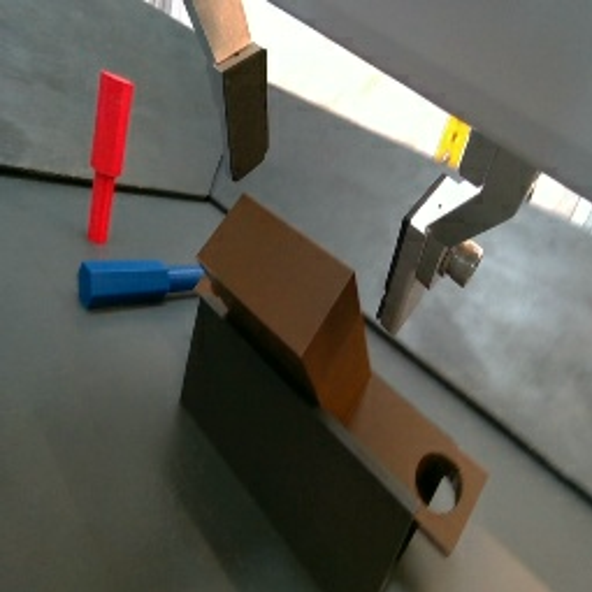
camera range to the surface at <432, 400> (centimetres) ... 31
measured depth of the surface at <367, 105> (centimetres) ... 76
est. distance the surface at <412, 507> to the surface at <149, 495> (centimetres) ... 10
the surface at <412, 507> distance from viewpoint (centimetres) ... 12
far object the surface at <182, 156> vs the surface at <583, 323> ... surface at <182, 156>
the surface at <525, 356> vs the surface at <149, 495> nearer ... surface at <149, 495>
